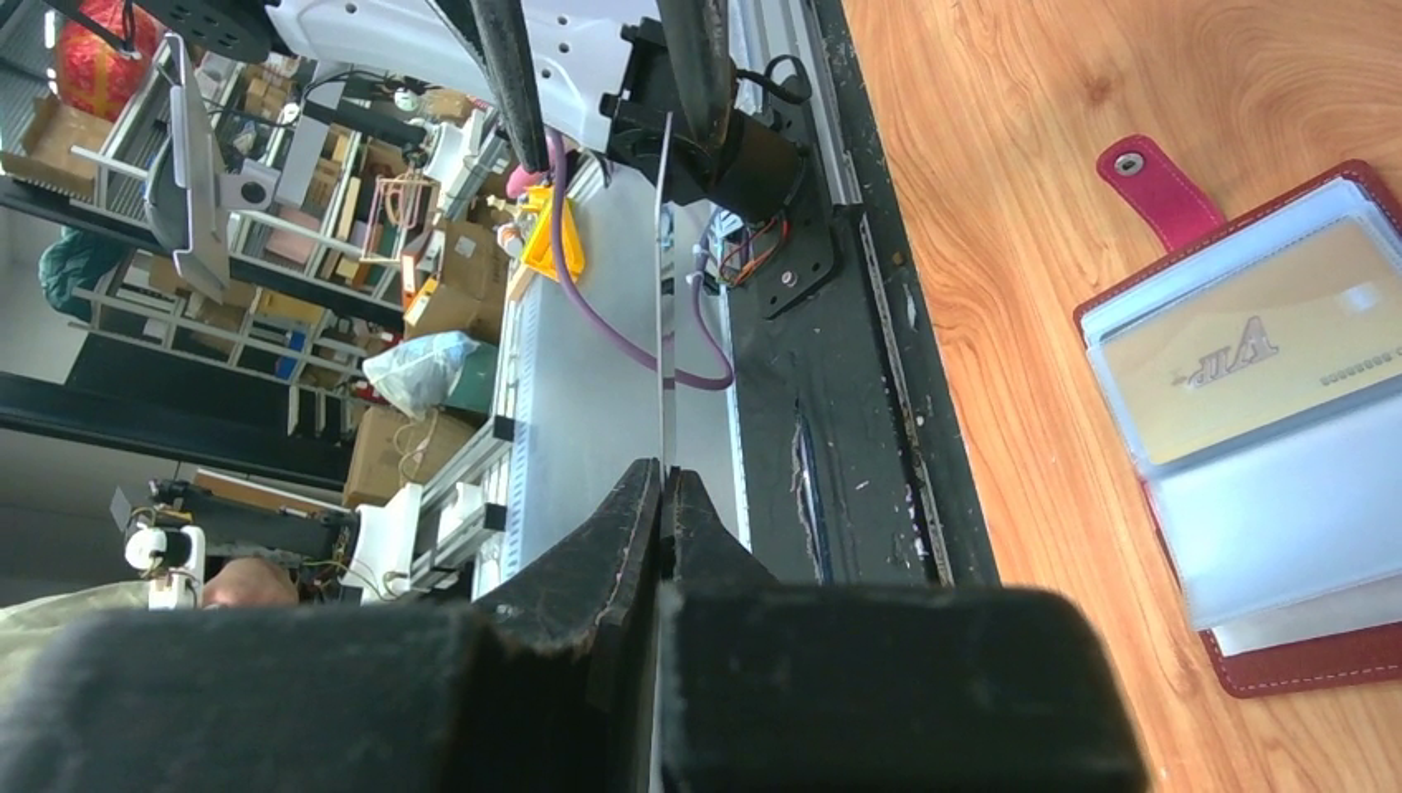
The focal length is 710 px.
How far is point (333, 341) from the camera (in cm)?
510.3
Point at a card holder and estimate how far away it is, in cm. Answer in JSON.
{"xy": [1356, 656], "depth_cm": 20.6}
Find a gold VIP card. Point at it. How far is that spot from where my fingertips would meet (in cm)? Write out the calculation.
Where the fingertips would meet: pixel (665, 478), depth ≈ 14.9 cm
Gold VIP card: pixel (1277, 339), depth ≈ 23.8 cm
Ahead = object depth − fingertip depth = 23.8 − 14.9 = 8.9 cm
Right of the fingertips ≈ 20.3 cm
Down from the fingertips ≈ -3.6 cm
Distance = √(ahead² + right² + down²) = √(8.9² + 20.3² + (-3.6)²) = 22.5 cm
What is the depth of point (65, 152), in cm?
347.2
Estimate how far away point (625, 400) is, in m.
0.631
